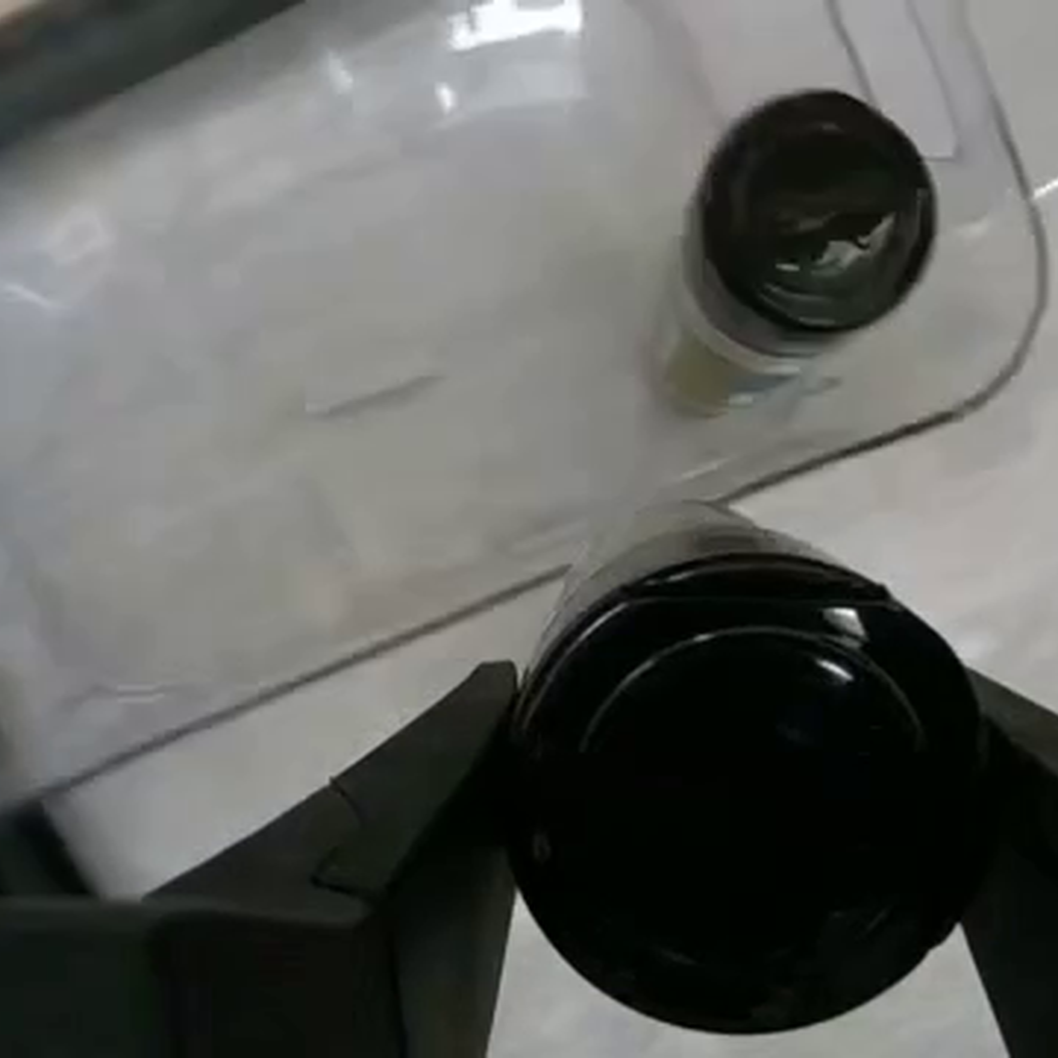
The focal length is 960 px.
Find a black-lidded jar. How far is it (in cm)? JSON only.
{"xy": [747, 750], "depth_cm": 8.4}
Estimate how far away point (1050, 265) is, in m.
0.290
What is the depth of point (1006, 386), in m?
0.288
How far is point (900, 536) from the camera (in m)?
0.284
